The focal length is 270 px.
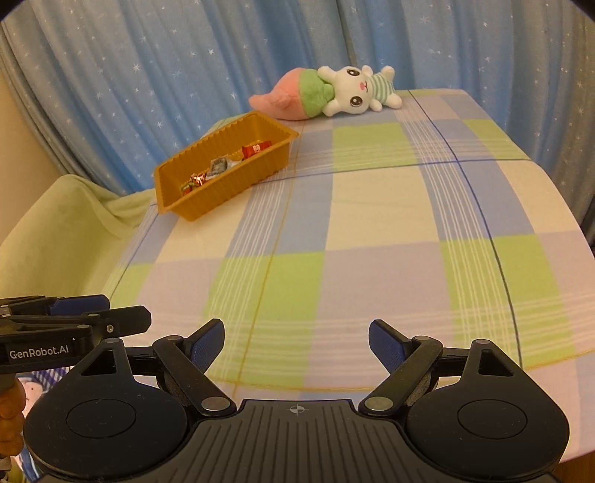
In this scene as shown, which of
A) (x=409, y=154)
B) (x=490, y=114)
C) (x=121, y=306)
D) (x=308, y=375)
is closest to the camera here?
(x=308, y=375)

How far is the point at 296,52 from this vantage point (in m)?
0.736

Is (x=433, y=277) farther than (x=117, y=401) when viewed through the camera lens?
Yes

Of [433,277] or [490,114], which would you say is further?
[490,114]

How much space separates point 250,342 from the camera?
0.979ft

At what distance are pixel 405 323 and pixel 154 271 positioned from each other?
390mm

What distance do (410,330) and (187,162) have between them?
554 millimetres

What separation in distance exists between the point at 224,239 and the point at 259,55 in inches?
26.20

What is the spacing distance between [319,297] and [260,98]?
1.982 ft

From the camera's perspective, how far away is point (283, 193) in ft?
1.513

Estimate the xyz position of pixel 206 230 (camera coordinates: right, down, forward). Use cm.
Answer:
(-15.4, -4.4, 45.3)

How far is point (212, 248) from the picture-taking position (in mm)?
421

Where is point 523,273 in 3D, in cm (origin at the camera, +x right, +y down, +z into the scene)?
(26.5, 2.0, 24.6)

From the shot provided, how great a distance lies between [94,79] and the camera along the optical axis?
0.748 m

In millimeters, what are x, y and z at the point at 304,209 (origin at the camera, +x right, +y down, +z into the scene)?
(10, -72, 420)

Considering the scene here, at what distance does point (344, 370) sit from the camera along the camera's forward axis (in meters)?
0.250

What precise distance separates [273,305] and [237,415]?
0.891 feet

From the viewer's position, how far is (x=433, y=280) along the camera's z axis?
284 mm

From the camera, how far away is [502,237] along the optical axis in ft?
0.938

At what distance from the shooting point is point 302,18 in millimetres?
554

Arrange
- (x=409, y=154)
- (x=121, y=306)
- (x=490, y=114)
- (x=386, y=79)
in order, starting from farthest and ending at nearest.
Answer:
(x=490, y=114), (x=386, y=79), (x=409, y=154), (x=121, y=306)

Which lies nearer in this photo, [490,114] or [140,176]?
[490,114]

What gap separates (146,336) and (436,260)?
1.295 feet
